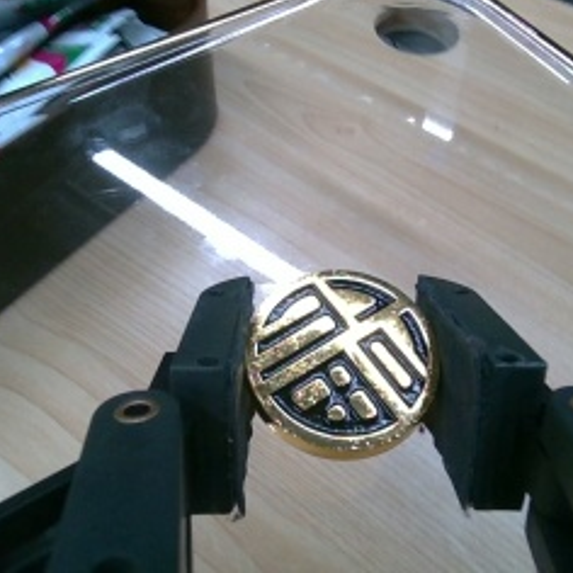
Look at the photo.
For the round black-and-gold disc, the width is 3 cm.
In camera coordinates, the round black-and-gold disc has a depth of 9 cm.
